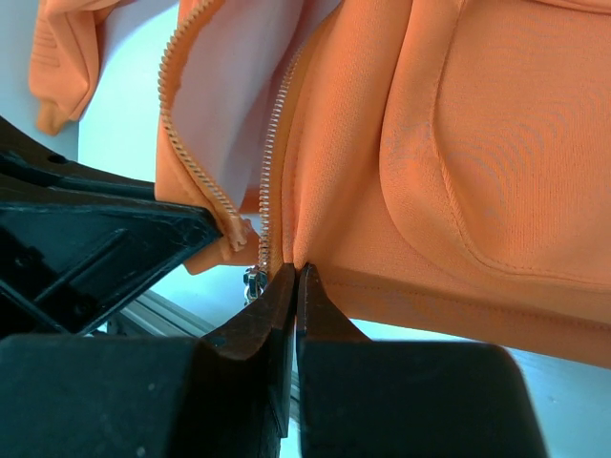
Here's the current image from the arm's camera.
the point at 554,426 range from camera: 192 millimetres.
estimated depth of the point at 321,318: 90 millimetres.
the point at 579,139 observed depth: 147 millimetres.
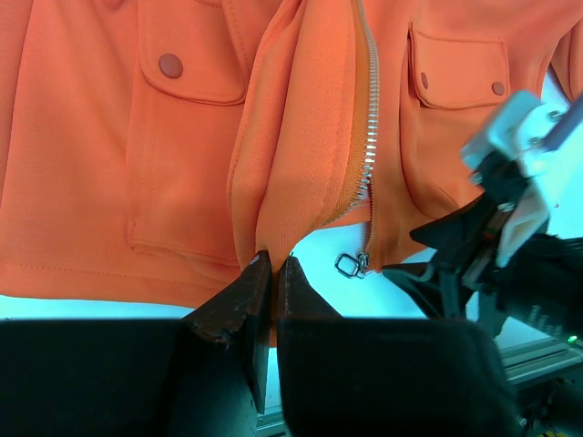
the point at 64,218 range from camera: 194 millimetres.
estimated depth of the point at 549,34: 392 millimetres.
the point at 53,171 observed depth: 191 millimetres.
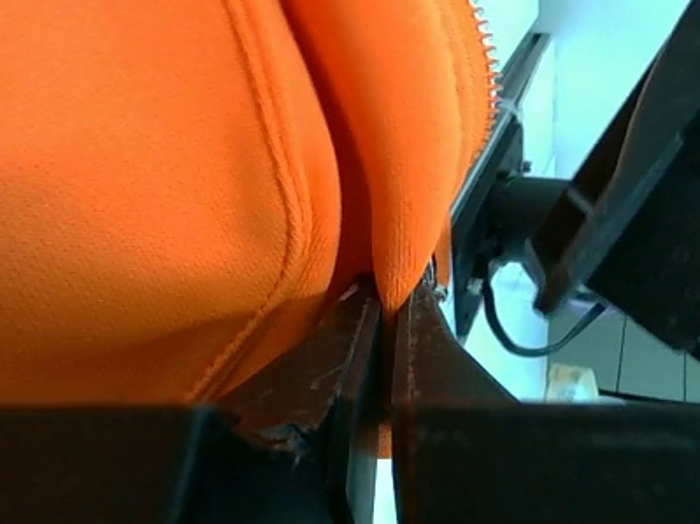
the point at 255,239 range from camera: 127 millimetres.
estimated depth of the point at 595,90: 701 millimetres.
the point at 534,332 observed depth: 789 millimetres.
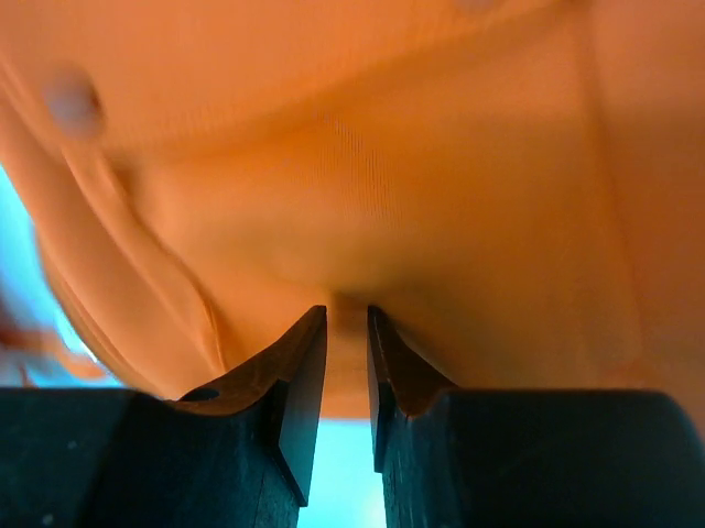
the point at 615,496 range from camera: 28 millimetres.
estimated depth of the point at 317,297: 150 millimetres.
the point at 194,213 observed depth: 150 millimetres.
